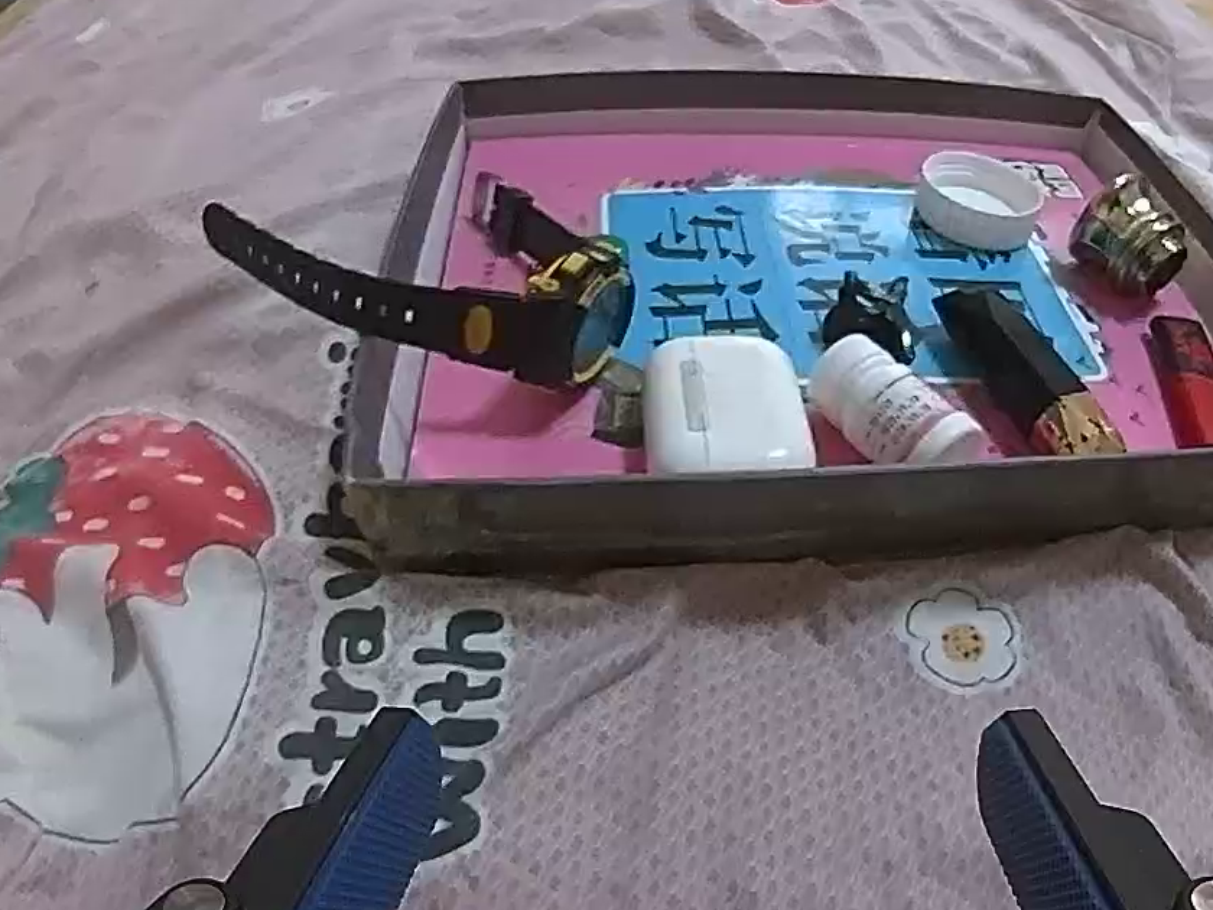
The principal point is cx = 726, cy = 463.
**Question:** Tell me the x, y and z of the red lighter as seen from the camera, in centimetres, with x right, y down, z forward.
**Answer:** 16.3, -2.9, 26.8

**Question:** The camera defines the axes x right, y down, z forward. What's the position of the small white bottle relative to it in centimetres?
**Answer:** 4.8, -1.7, 23.1

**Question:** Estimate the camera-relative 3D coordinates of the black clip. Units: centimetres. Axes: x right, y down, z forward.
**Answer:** 4.9, -5.7, 28.4

